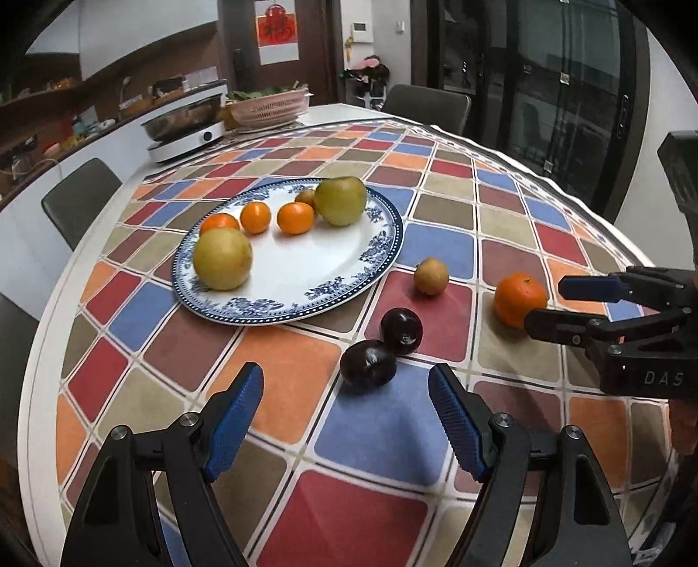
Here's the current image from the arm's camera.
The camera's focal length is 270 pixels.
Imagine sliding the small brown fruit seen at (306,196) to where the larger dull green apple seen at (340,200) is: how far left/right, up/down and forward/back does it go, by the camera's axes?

0.035 metres right; 0.016 metres down; 0.032 metres back

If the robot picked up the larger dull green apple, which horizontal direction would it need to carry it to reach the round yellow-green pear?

left

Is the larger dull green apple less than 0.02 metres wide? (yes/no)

no

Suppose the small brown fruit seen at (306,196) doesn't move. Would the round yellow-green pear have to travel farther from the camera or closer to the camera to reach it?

farther

